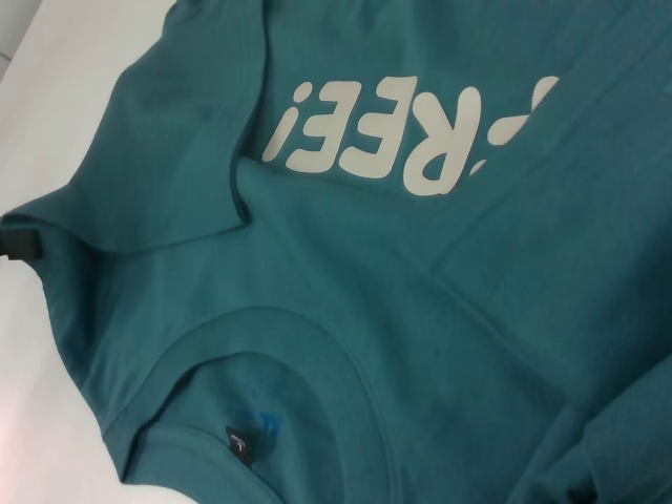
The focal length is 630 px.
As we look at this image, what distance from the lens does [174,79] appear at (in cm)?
43.1

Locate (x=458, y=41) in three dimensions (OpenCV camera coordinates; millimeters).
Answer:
(55, -101, 304)

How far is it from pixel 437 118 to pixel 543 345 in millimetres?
123

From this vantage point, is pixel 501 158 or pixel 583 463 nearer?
pixel 583 463

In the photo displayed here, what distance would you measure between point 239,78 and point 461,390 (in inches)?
10.05

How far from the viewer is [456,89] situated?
0.292 meters

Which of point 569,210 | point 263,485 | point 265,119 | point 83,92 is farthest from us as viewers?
point 83,92

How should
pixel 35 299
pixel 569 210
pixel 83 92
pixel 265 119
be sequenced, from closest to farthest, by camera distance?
pixel 569 210, pixel 265 119, pixel 35 299, pixel 83 92

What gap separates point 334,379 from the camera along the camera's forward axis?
27.8 cm

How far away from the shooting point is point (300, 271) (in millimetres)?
310

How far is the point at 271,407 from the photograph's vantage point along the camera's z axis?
0.298 metres

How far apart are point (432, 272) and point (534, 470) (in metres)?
0.086

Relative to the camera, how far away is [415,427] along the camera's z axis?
24.4 cm

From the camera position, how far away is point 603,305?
21.0cm

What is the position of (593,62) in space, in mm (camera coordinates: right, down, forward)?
(99, -76, 253)

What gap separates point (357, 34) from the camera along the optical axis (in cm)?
35.3

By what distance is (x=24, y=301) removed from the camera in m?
0.485

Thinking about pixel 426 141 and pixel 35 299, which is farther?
pixel 35 299

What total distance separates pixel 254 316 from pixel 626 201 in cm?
18.2

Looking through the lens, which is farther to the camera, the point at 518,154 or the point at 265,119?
the point at 265,119

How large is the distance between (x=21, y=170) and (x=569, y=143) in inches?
20.00

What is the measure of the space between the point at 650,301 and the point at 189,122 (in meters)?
0.296

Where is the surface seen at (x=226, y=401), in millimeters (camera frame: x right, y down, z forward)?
(-57, 73, 316)
